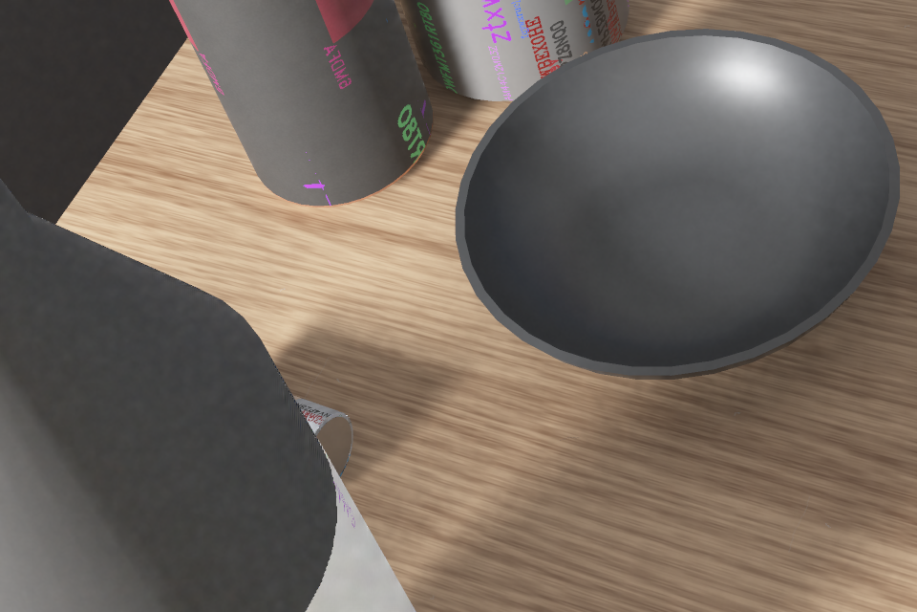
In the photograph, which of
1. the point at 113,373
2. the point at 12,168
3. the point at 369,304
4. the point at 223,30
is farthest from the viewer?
the point at 12,168

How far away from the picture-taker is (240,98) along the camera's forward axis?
542 mm

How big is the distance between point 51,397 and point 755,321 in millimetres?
286

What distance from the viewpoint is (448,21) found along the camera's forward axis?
0.560 meters

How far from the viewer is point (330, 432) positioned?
0.503m

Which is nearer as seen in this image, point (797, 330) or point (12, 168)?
point (797, 330)

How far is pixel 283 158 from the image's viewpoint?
56.0cm

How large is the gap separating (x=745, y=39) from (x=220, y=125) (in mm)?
196

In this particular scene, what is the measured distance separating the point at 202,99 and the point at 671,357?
0.731 ft

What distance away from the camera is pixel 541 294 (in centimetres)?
52.7

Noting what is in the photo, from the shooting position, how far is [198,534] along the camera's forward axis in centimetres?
28.5

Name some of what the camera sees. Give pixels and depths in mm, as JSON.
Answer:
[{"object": "bowl", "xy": [677, 204], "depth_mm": 543}]

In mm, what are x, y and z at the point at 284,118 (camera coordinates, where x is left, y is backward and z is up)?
(56, -542, 60)

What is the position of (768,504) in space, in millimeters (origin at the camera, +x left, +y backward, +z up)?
(-87, -477, -56)

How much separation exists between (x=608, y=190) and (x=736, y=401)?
0.091 m

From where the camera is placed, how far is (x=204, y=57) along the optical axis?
21.07 inches

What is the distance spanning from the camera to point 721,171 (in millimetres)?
547

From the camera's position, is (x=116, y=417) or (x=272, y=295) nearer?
(x=116, y=417)
